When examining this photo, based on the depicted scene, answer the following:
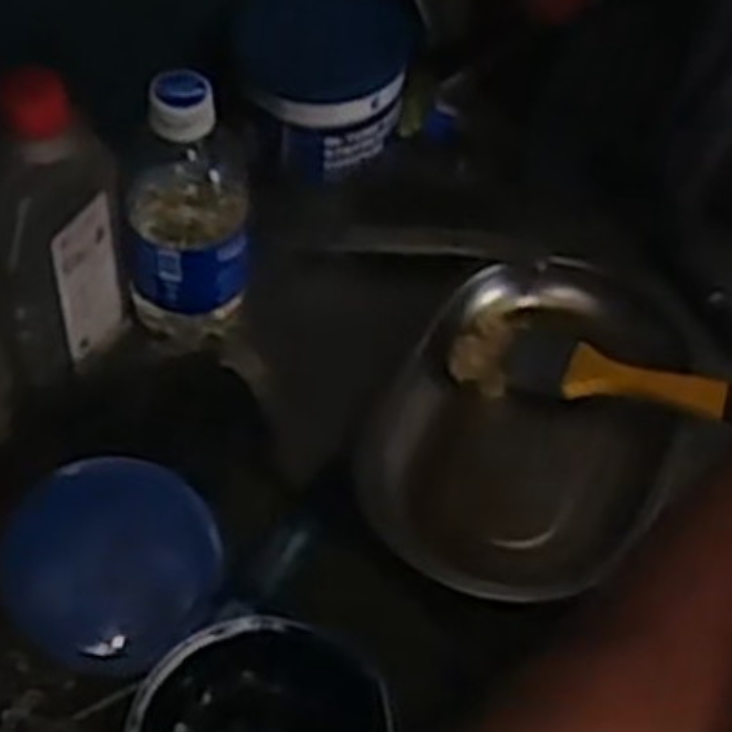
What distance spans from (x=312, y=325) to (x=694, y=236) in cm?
24.1

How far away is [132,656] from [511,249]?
311mm

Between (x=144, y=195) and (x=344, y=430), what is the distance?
162mm

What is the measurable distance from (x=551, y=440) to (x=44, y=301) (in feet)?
0.891

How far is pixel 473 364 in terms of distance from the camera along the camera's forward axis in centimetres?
73.1

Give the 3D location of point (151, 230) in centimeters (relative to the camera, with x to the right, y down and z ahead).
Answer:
(-11.3, -7.2, 72.3)

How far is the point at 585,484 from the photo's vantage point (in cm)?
70.1

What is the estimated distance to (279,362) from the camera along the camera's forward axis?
0.749 metres

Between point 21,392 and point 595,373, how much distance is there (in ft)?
0.968

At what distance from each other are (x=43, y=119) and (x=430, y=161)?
0.936ft

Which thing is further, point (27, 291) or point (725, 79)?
point (725, 79)

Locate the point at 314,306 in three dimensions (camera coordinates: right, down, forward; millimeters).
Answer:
(-30, -34, 782)

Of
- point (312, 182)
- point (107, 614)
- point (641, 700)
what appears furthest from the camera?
point (312, 182)

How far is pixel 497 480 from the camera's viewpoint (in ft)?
2.323

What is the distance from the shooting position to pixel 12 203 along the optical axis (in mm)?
601

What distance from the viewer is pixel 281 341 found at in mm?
759

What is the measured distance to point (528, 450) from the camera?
0.719 m

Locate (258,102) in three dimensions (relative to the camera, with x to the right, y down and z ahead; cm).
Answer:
(-6.0, -14.8, 76.2)

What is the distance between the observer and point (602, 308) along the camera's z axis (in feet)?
2.520

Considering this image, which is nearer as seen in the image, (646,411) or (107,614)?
(107,614)

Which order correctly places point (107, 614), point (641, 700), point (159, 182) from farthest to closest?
1. point (159, 182)
2. point (107, 614)
3. point (641, 700)

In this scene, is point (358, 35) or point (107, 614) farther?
point (358, 35)

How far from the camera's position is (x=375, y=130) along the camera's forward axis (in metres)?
0.788
